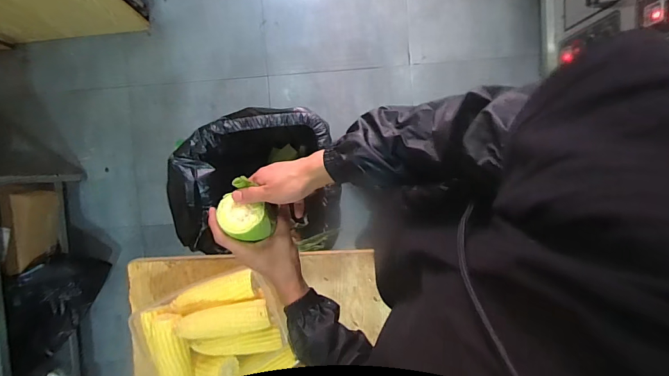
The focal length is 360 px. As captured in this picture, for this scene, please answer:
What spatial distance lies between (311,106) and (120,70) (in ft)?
2.934

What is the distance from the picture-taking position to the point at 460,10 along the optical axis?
4.913 feet

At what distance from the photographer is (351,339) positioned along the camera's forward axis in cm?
51.9

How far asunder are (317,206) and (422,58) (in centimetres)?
91.2

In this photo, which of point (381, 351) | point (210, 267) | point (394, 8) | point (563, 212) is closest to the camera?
point (563, 212)

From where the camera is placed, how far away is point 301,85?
5.242 feet

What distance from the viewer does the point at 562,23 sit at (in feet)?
4.303

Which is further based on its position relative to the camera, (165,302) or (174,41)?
(174,41)

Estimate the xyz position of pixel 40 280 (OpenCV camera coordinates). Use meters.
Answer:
(-1.053, 0.331, 1.285)

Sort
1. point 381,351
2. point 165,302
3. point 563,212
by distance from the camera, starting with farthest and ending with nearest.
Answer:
point 165,302, point 381,351, point 563,212

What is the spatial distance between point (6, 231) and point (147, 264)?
85.0 centimetres

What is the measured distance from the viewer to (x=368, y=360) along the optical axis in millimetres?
497

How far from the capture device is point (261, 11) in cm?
156.8

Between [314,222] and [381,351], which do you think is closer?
[381,351]

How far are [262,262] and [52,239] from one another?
140.1 centimetres

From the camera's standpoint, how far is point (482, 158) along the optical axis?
33.4 cm

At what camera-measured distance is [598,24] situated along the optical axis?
1.111 metres

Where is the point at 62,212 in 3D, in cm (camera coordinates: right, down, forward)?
(-114.7, 10.4, 151.5)

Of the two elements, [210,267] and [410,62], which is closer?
[210,267]

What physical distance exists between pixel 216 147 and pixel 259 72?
2.111 ft

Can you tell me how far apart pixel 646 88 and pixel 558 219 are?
8.1 cm

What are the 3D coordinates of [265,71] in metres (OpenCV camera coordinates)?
(-0.303, -0.509, 1.578)

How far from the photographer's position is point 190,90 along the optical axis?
158.0 centimetres
